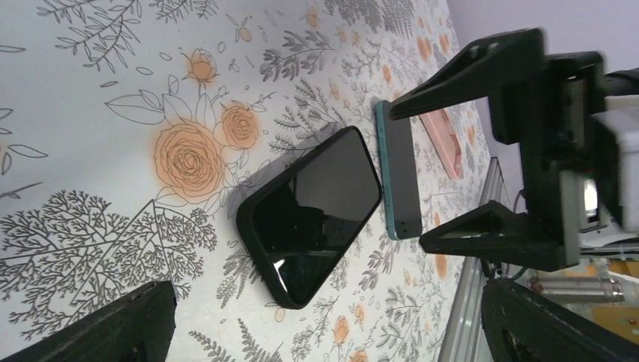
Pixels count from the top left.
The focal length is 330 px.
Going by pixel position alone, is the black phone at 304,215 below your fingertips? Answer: no
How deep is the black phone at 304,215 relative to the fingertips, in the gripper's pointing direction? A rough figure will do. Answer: 11 cm
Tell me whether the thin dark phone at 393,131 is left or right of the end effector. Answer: right
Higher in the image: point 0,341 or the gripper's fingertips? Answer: the gripper's fingertips
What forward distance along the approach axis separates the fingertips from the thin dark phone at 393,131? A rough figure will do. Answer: 27 cm
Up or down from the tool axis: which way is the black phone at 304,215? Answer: down
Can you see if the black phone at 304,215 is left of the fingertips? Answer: yes
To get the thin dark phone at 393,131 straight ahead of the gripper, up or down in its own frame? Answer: down
